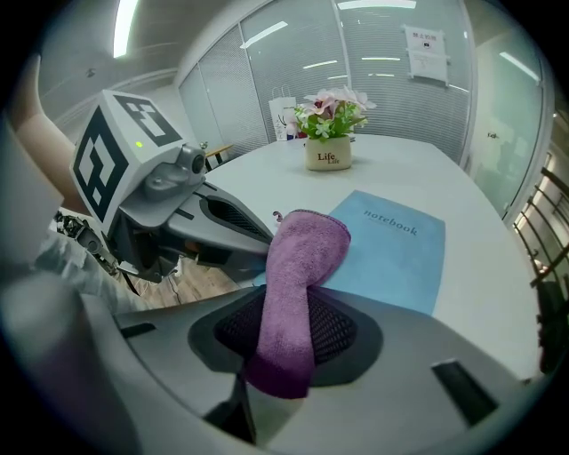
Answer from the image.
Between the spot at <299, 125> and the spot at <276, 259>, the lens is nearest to the spot at <276, 259>.
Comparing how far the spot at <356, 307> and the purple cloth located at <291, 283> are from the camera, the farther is the purple cloth located at <291, 283>.
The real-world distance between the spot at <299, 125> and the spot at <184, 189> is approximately 26.7 cm.
